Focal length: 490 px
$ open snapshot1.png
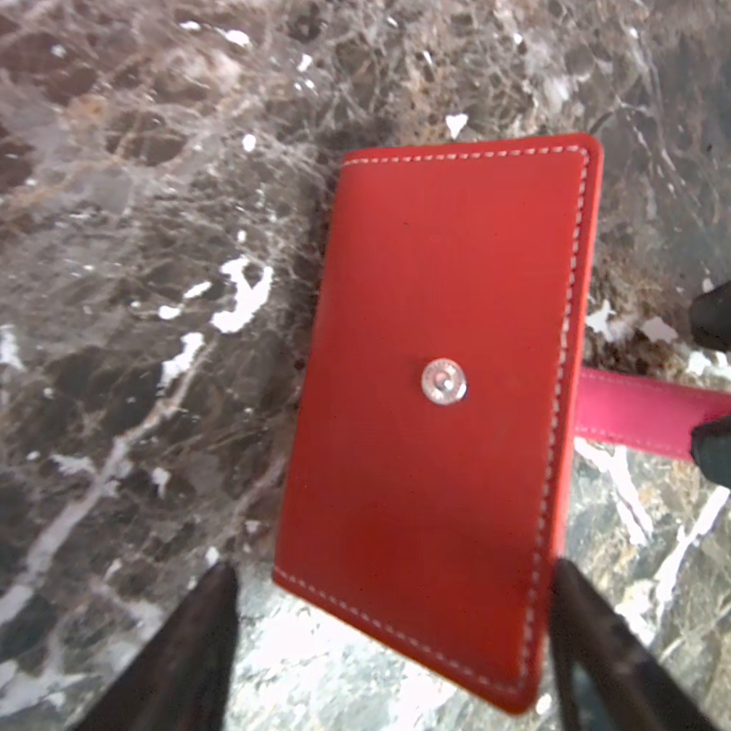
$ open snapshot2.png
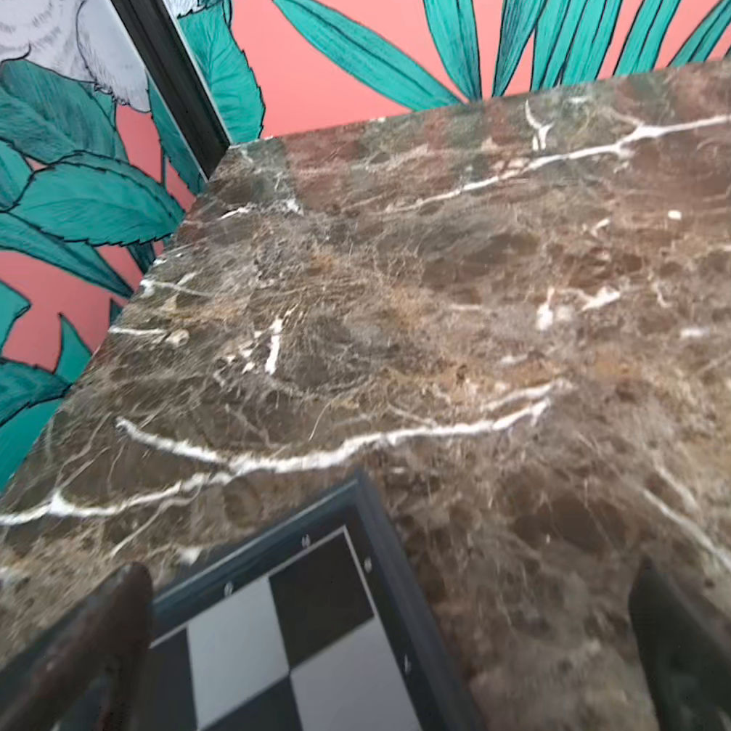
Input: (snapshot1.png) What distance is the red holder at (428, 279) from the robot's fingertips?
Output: 6.1 cm
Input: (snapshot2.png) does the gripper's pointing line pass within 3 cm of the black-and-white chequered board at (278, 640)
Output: No
